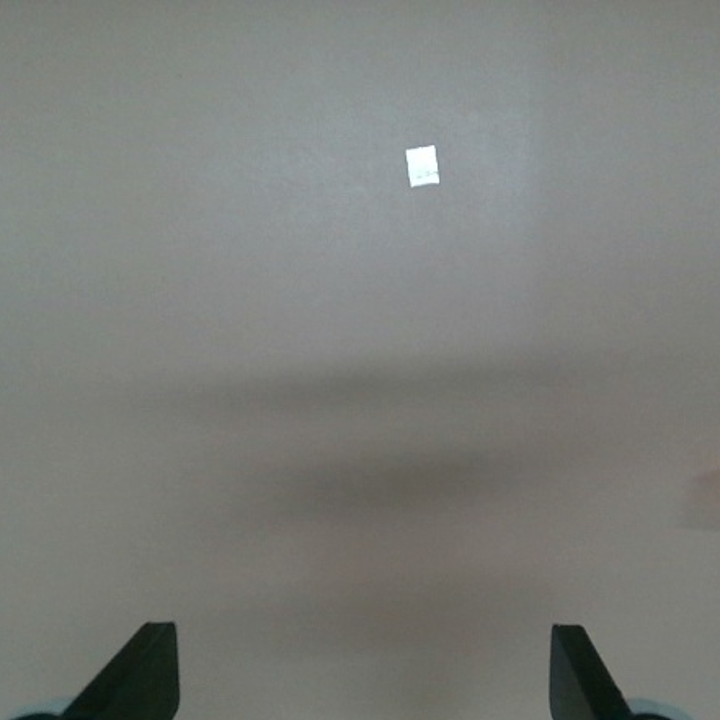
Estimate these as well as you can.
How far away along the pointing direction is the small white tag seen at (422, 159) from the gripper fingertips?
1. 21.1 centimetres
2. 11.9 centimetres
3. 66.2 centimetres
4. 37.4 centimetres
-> 4
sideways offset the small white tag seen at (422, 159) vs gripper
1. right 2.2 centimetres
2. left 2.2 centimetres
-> 1
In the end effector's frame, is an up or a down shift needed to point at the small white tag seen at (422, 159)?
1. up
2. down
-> 1
